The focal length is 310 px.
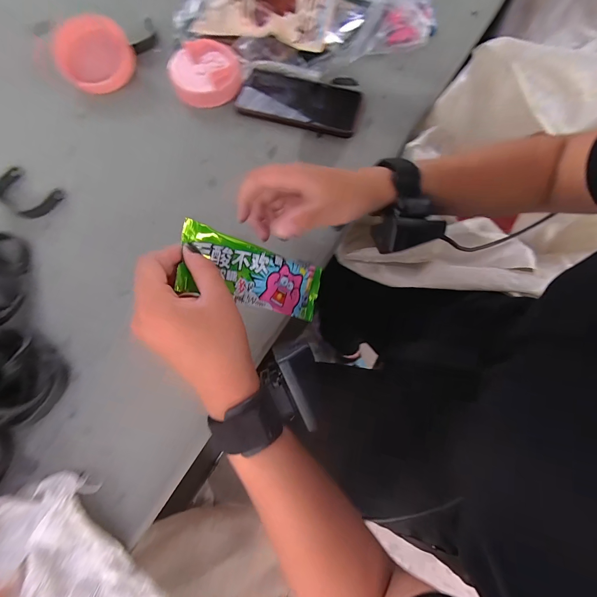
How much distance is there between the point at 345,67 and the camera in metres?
0.448

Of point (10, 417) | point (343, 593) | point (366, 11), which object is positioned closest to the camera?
point (343, 593)

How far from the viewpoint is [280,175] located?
0.861 ft

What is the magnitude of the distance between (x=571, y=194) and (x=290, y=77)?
37.0 centimetres

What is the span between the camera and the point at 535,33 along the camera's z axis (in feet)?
2.896

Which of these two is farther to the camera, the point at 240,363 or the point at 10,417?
the point at 10,417

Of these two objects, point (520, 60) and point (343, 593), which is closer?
point (343, 593)

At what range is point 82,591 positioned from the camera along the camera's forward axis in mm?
249

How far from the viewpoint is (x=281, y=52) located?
41.9cm

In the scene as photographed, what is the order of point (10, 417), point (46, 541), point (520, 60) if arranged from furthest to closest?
point (520, 60), point (10, 417), point (46, 541)

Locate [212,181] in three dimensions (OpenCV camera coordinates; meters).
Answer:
(-0.121, -0.165, 0.434)

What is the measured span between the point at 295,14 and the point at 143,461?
55.9 cm

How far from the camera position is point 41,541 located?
24.2 cm

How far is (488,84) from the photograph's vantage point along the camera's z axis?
39.5 cm

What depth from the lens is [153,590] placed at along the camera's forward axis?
0.261m

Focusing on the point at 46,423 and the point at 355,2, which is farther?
the point at 355,2

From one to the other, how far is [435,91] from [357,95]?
118mm

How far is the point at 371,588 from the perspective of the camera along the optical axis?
8.72 inches

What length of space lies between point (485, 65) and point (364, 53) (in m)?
0.169

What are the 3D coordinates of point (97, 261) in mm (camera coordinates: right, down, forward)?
(-246, -45, 379)

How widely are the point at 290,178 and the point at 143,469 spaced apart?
11.73 inches

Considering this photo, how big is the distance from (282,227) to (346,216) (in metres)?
0.060

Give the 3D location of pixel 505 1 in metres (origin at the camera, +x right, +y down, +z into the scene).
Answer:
(0.334, -0.480, 0.498)
